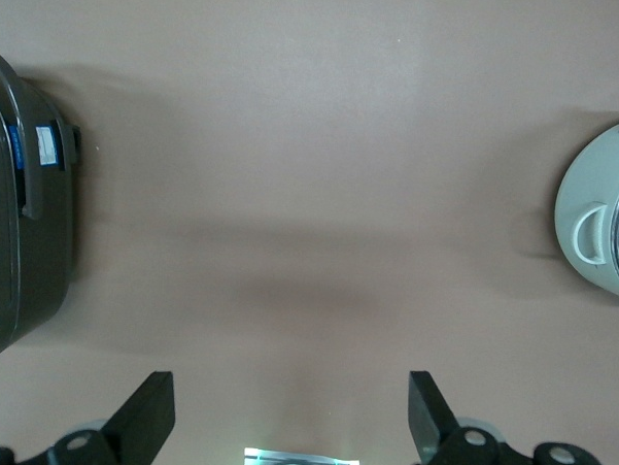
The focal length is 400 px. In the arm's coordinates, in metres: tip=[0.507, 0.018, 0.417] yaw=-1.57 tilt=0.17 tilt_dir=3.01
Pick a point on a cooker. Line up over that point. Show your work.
Cooker: pixel (21, 214)
Where the gripper would land: (315, 199)
Offset right in the image ≈ -0.318 m
Offset up in the image ≈ 0.016 m (measured in the arm's xy plane; from this camera angle, the point appears below the landing spot)
Image right, in the arm's axes = (cos(yaw), sin(yaw)) = (cos(-1.57), sin(-1.57)) = (0.001, -1.000)
Image up, in the arm's axes = (-sin(yaw), cos(yaw)) = (1.000, 0.001)
Move = offset right * image right + offset up * image up = -0.318 * (0.001, -1.000) + 0.016 * (1.000, 0.001) = (0.016, 0.318) m
Target = tip + move = (0.507, 0.018) + (0.016, 0.318) = (0.523, 0.336) m
Length of the move = sqrt(0.016^2 + 0.318^2) = 0.318 m
Lined up already (within 0.02 m)? 0.318 >= 0.02, so no
